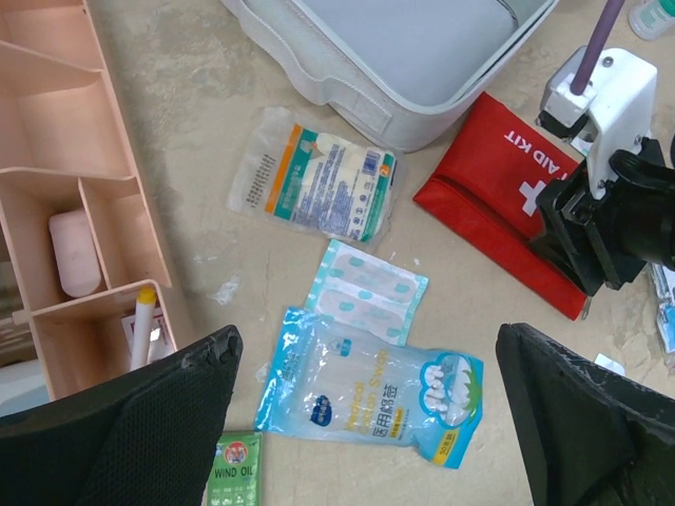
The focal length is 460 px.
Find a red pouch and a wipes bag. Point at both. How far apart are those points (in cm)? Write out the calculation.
Red pouch: pixel (499, 166), depth ≈ 40.4 cm
Wipes bag: pixel (357, 389), depth ≈ 34.8 cm
Difference in the image plane ≈ 21.9 cm
Depth difference = 40.4 - 34.8 = 5.6 cm
Distance = √(difference in the image plane² + depth difference²) = √(21.9² + 5.6²) = 22.6 cm
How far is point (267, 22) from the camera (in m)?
0.337
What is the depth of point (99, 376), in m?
0.287
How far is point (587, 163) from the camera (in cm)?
28.5
